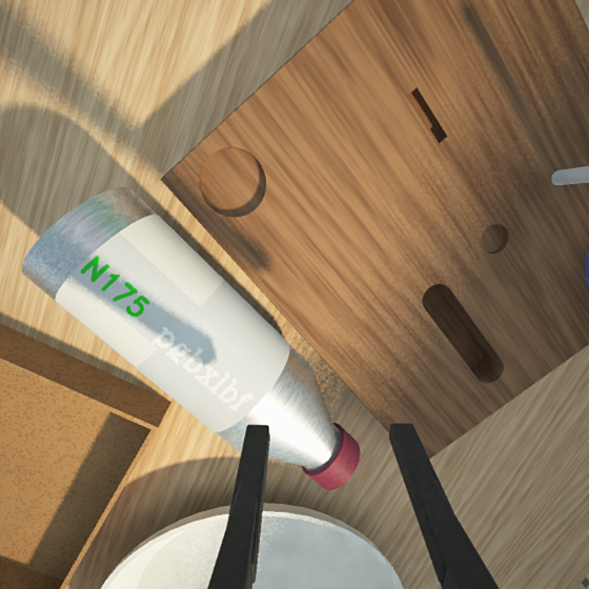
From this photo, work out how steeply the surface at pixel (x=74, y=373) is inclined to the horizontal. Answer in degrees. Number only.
90
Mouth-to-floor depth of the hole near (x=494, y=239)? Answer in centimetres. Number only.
0.3
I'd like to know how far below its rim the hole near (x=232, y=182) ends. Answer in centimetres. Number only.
0.4
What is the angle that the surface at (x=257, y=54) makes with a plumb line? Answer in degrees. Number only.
90
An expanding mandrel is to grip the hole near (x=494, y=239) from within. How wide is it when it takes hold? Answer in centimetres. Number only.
1.4
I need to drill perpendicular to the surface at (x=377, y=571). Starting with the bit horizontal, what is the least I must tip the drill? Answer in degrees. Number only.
54
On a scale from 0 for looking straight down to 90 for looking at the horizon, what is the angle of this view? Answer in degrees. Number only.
15
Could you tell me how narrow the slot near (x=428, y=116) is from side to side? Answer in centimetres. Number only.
0.5
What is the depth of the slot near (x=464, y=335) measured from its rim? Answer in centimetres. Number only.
1.8
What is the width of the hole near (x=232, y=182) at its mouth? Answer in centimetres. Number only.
2.9
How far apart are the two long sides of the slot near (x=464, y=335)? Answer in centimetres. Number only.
1.5
